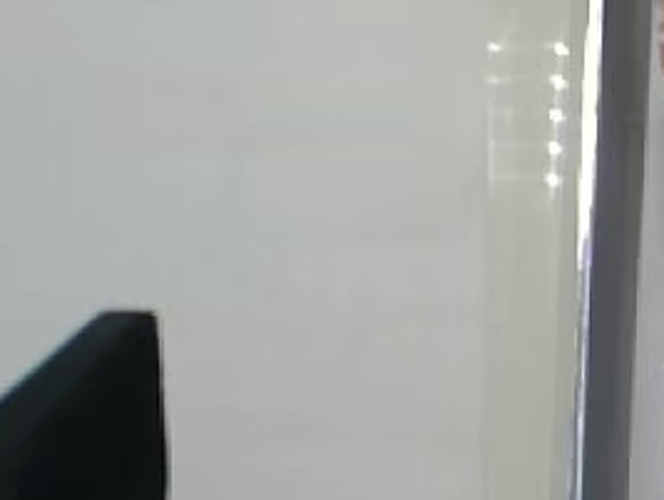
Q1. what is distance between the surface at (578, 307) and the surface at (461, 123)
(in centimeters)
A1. 5.2 centimeters

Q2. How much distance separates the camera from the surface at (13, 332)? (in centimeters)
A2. 33.8 centimeters

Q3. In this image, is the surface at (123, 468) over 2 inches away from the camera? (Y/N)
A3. Y

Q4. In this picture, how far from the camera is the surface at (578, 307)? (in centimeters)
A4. 26.2 centimeters

